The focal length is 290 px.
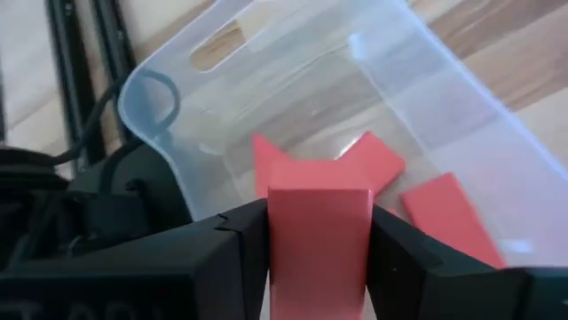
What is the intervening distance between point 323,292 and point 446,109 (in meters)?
0.141

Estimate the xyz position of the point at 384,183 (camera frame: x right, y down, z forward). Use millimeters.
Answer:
(54, 12, 160)

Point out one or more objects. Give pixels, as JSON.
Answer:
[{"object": "clear bin", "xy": [382, 99]}]

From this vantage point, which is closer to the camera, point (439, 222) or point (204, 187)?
point (439, 222)

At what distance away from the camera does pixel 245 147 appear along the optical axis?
21.1cm

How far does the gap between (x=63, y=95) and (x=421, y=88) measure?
297 mm

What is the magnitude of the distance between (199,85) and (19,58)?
235mm

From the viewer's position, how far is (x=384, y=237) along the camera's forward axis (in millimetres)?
78

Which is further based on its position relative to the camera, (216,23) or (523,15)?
(216,23)

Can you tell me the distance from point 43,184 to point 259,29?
0.177 metres

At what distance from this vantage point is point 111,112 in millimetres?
246

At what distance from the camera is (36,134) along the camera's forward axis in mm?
275

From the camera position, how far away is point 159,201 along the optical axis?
19.1cm

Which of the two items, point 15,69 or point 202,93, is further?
point 15,69

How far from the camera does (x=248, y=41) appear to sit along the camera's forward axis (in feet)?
0.750

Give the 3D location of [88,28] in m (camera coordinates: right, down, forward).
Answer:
(-0.194, -0.130, 0.277)

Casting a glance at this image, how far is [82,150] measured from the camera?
23.0cm

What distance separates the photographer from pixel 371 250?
8.8 cm
